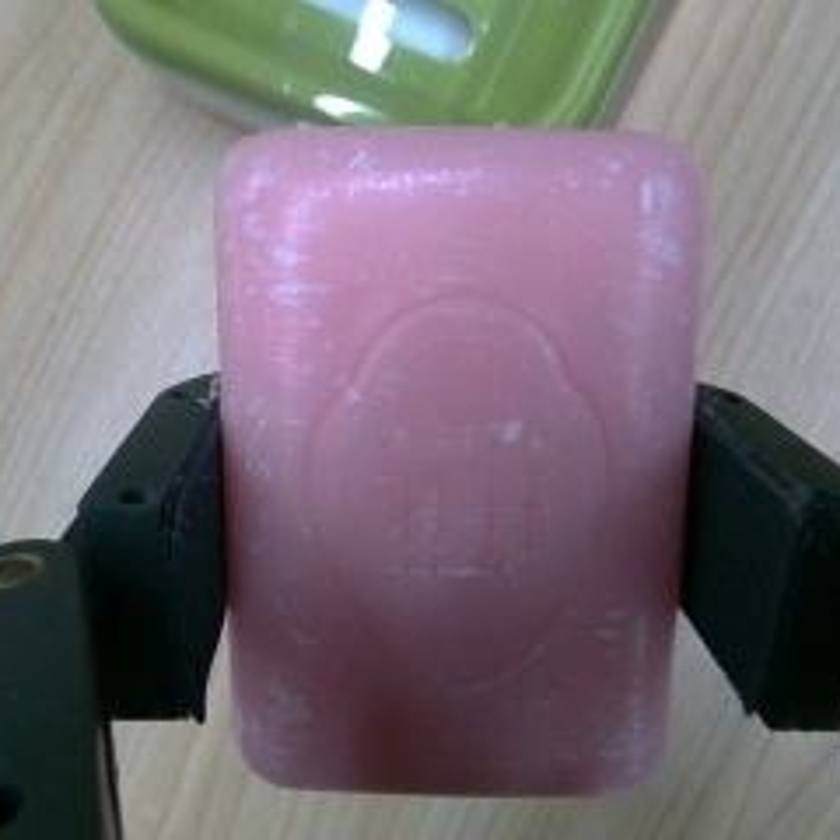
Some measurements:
For the slowest grab of the green dish seen at (554, 61), should the gripper parked at the right or left edge of the picture be used?

left

Rotate the picture 90 degrees clockwise: which edge, top or bottom, is the green dish seen at (554, 61) now closer to?

bottom

